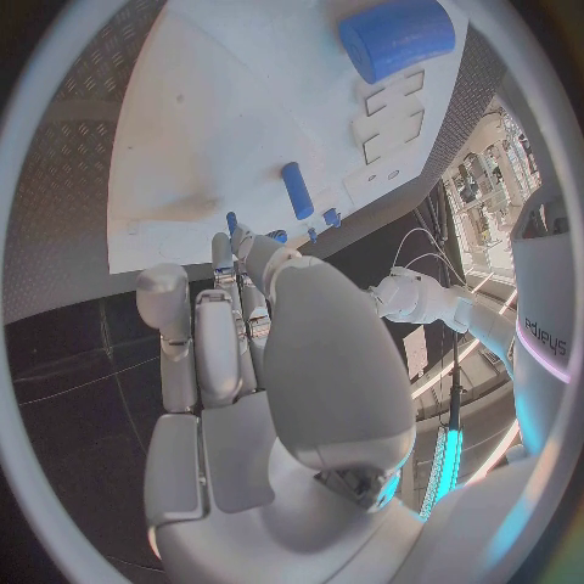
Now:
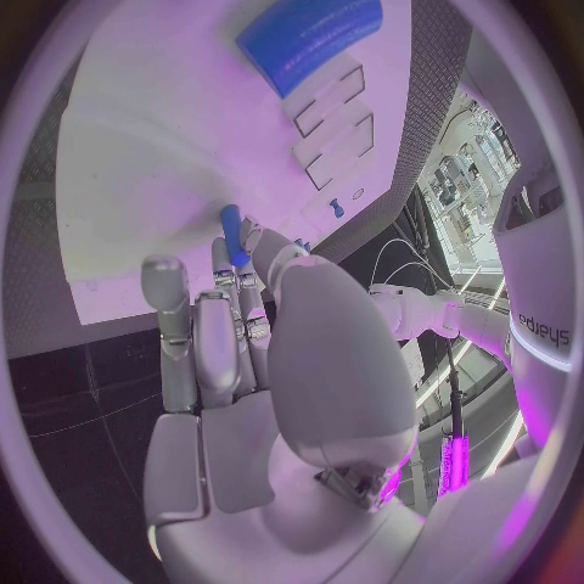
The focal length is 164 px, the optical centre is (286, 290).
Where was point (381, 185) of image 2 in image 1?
[413, 170]
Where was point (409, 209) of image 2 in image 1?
[431, 199]
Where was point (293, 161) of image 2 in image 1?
[350, 133]
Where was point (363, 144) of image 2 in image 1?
[410, 132]
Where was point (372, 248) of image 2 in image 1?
[392, 231]
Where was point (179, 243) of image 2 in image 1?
[231, 192]
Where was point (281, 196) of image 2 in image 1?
[331, 163]
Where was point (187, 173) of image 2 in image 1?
[261, 122]
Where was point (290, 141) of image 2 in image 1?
[351, 115]
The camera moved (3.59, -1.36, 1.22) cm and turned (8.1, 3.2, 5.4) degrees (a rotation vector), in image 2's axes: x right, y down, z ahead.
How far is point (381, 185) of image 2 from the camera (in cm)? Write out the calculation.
Same point in image 1: (413, 170)
Lens distortion: too large to triangulate
Estimated depth: about 24.7 cm
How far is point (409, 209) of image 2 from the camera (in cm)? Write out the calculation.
Same point in image 1: (431, 199)
Lens distortion: too large to triangulate
Estimated depth: about 64.4 cm
